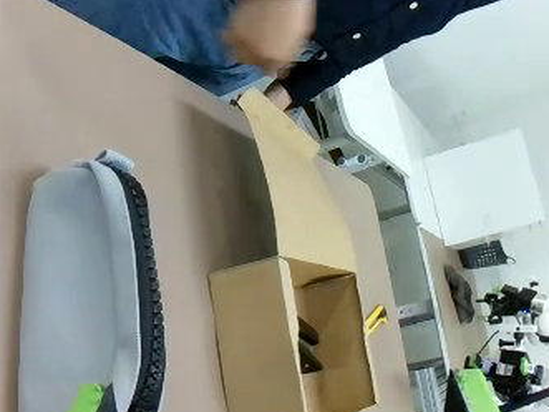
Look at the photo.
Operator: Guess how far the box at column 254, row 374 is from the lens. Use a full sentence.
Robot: From the lens, the box at column 254, row 374 is about 23.1 inches away.
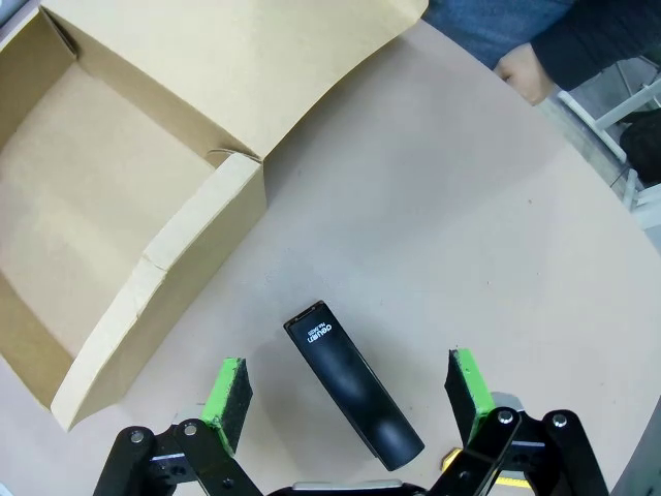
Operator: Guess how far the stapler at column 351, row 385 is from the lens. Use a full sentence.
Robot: From the lens, the stapler at column 351, row 385 is about 8.3 inches away.
